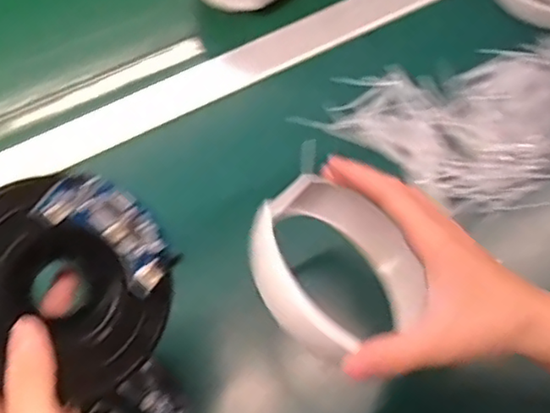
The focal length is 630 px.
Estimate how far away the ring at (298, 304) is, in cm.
35.6
